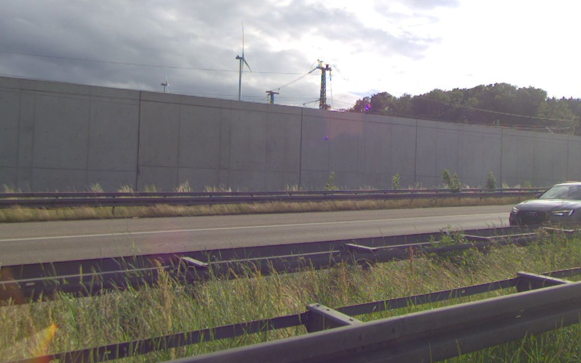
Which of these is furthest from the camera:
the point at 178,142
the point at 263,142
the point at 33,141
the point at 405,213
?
the point at 263,142

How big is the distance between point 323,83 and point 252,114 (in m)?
29.9

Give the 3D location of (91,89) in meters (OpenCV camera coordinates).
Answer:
(-9.82, -4.36, 22.66)

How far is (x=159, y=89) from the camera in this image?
80.1 ft

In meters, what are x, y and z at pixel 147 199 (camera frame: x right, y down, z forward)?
(-5.67, 0.67, 18.26)

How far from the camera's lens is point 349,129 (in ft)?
102

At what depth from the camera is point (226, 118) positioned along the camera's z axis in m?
26.4

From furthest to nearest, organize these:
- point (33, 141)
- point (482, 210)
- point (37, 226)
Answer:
point (33, 141) → point (482, 210) → point (37, 226)

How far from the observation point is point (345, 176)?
3098 centimetres

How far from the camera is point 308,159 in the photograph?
29.5 metres

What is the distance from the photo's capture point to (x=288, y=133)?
28.7m

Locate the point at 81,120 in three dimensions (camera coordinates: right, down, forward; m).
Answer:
(-10.26, -2.84, 22.44)

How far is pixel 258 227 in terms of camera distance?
13307mm

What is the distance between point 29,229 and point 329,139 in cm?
2077

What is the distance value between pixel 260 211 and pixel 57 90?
1170 cm

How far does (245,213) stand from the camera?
17.6 m

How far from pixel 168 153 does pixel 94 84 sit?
495 cm

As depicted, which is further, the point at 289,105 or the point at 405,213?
the point at 289,105

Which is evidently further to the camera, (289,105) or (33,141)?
(289,105)

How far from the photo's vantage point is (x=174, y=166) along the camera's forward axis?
24977mm

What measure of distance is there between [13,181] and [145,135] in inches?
250

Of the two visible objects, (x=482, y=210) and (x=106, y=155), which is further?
(x=106, y=155)

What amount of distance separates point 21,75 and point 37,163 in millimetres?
3920
